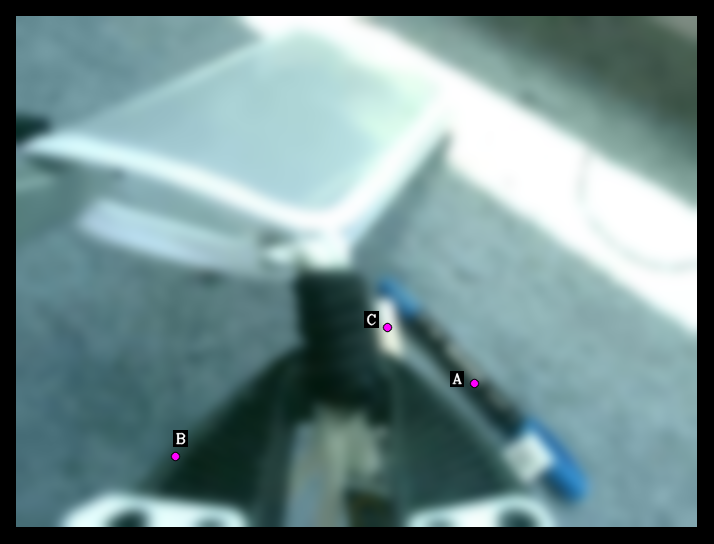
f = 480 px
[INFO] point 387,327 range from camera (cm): 24.4
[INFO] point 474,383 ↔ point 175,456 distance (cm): 17.4
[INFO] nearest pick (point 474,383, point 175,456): point 175,456
